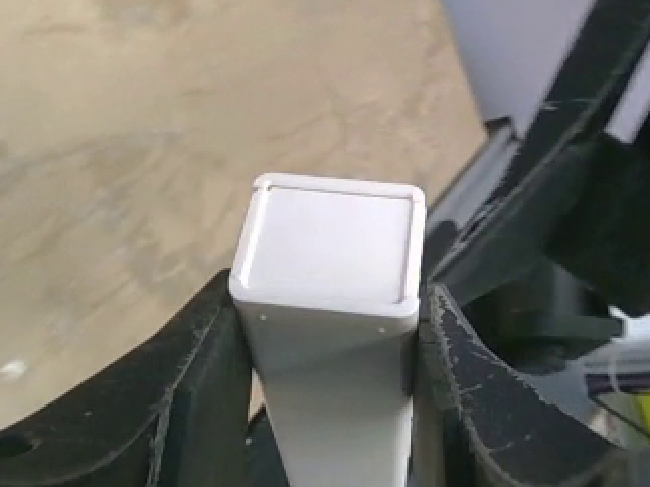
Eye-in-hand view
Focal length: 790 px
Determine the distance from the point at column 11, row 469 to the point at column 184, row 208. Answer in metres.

roughly 0.373 metres

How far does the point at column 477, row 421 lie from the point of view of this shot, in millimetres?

roughly 82 millimetres

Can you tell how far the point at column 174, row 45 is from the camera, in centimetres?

roughly 44.2 centimetres

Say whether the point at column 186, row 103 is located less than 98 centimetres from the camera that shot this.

yep

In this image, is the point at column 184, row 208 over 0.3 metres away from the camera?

yep

